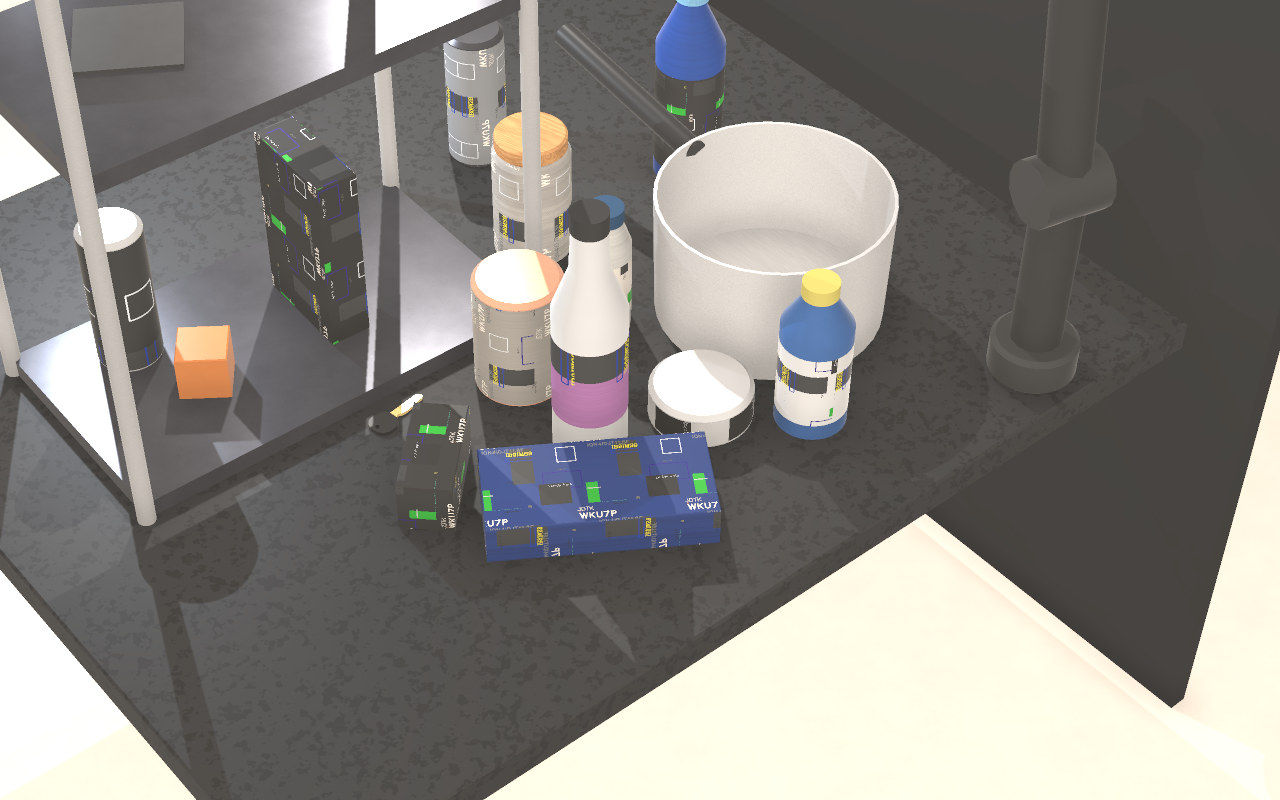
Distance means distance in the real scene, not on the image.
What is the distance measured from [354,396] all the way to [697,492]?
0.979ft

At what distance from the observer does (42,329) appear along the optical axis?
1.923 meters

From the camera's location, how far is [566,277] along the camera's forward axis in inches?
67.56

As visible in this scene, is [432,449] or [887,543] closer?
[432,449]

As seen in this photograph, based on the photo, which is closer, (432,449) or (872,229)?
(432,449)

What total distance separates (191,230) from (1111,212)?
2.756 feet

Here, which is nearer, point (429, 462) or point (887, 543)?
point (429, 462)

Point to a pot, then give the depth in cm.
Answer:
[755,223], 202.2 cm

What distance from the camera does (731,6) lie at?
247.3 cm

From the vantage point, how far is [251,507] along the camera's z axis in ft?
5.834

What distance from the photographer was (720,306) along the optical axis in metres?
1.847

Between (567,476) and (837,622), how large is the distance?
80.6cm

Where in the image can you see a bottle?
(589, 335)

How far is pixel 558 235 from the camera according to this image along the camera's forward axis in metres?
1.967

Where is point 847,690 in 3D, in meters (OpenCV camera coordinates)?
(0.218, 0.305, 2.427)

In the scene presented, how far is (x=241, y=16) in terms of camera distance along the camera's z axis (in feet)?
5.524

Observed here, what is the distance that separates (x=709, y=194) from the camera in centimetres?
198.4

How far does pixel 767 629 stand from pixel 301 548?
847mm

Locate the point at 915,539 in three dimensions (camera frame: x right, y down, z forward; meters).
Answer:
(0.308, 0.156, 2.586)
